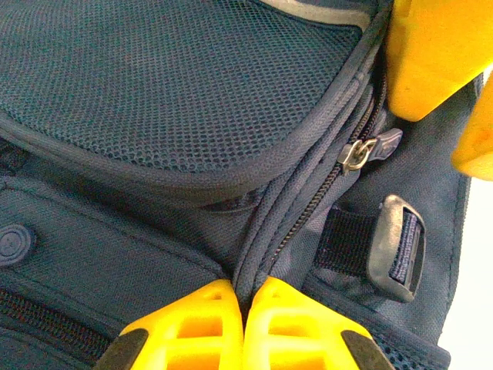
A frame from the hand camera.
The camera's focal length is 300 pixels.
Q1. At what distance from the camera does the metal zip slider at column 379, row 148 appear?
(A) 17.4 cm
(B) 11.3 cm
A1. B

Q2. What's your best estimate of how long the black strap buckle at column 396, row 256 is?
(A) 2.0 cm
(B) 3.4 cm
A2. B

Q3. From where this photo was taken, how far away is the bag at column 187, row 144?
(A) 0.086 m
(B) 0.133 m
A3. A

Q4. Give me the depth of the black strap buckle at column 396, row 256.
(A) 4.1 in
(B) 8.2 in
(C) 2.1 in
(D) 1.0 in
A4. A

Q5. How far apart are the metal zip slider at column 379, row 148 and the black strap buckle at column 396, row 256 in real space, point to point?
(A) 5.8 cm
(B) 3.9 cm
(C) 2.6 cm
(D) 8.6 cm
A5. B

